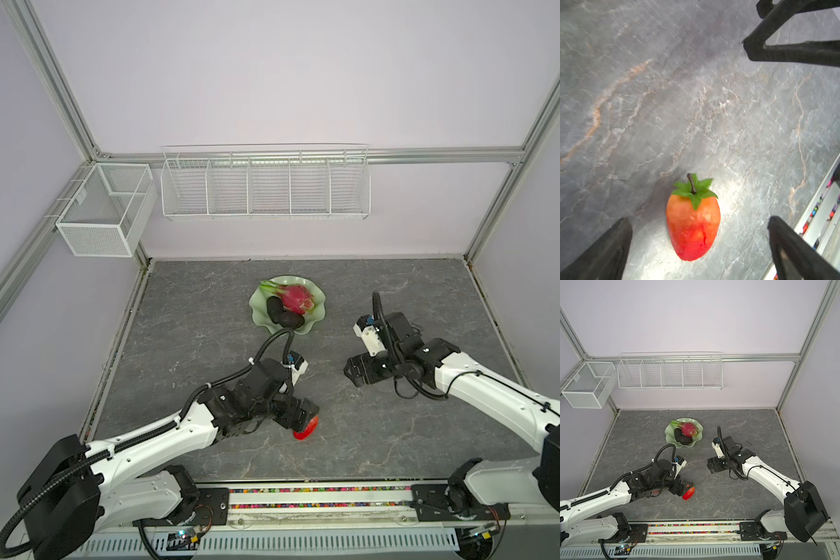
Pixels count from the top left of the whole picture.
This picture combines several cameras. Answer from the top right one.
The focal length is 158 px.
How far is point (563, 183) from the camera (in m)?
0.156
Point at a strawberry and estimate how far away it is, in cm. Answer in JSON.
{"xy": [693, 225], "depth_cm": 13.9}
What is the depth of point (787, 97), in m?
0.283
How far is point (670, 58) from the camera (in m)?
0.224
